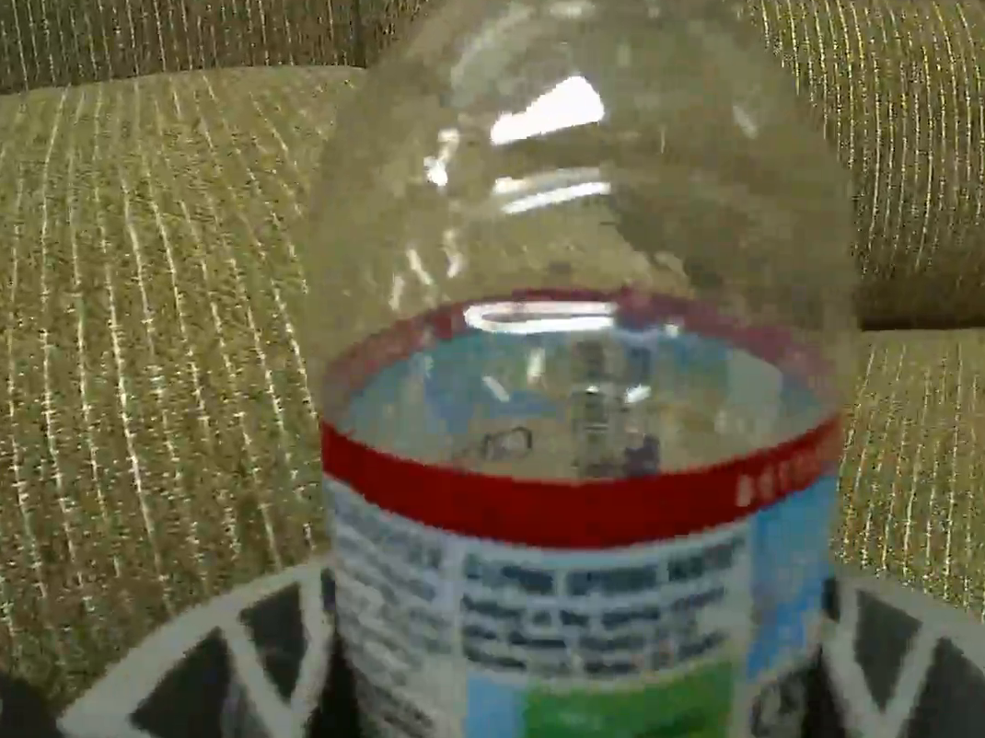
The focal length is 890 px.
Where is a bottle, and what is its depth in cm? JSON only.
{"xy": [581, 263], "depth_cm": 6.9}
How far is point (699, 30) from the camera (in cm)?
8.0
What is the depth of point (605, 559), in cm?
6.9
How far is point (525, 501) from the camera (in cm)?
6.9
